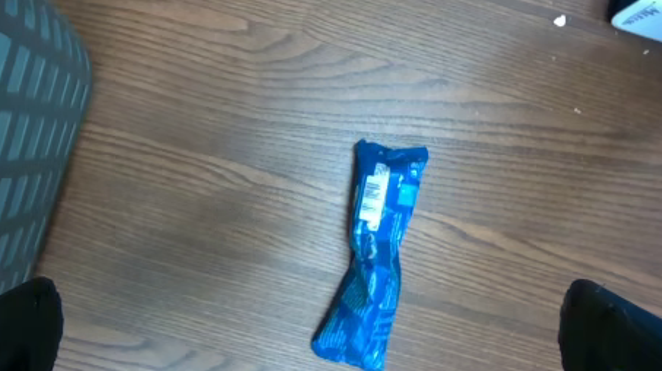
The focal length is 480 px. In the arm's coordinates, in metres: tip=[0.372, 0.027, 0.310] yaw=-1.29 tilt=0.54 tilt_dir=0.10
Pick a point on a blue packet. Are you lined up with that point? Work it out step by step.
Blue packet: at (352, 335)
Spot straight below the gripper: (265, 203)
Offset right in the picture ≈ 0.071 m
Offset up in the picture ≈ -0.104 m
Picture right, in the arm's axes = (cos(yaw), sin(yaw)) = (cos(-1.29), sin(-1.29)) = (0.277, -0.961)
Picture up, in the arm's axes = (-sin(yaw), cos(yaw)) = (0.961, 0.277)
Move = offset right * picture right + offset up * picture up = 0.071 * (0.277, -0.961) + (-0.104) * (0.961, 0.277) = (-0.080, -0.097) m
Target = tip + move = (0.372, 0.027) + (-0.080, -0.097) = (0.292, -0.070) m
Distance to move = sqrt((-0.080)^2 + (-0.097)^2) = 0.126 m
Lined up (within 0.02 m)? 0.126 >= 0.02, so no
